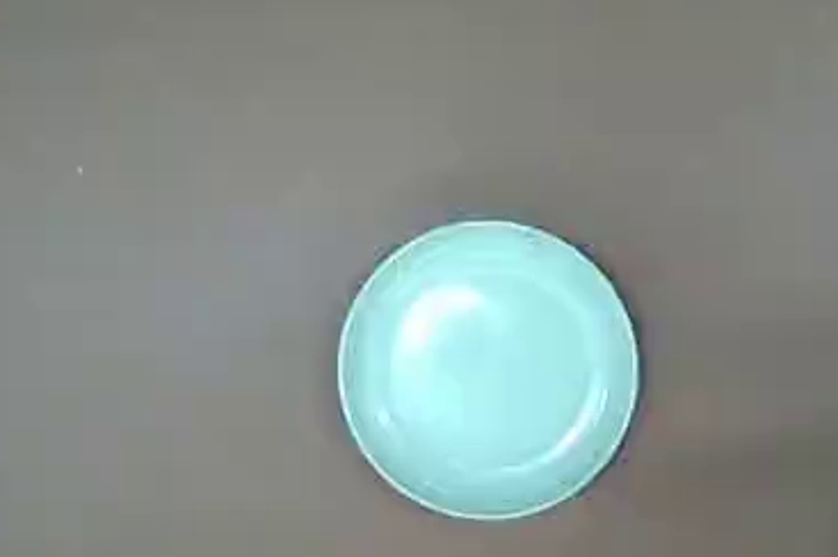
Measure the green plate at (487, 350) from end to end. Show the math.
True size ≈ 20.1 cm
Edge pixels: (339, 370), (638, 370)
Size in the image = 638 − 339 = 299 px
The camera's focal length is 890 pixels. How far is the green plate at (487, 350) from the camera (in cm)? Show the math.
Depth = focal length × true size ÷ size in the image = 890 × 20.1 ÷ 299 = 59.8 cm
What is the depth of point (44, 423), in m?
0.62
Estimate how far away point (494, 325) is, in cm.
60.1
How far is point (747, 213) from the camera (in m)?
0.60
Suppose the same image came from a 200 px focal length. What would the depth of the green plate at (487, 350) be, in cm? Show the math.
Depth = focal length × true size ÷ size in the image = 200 × 20.1 ÷ 299 = 13.4 cm
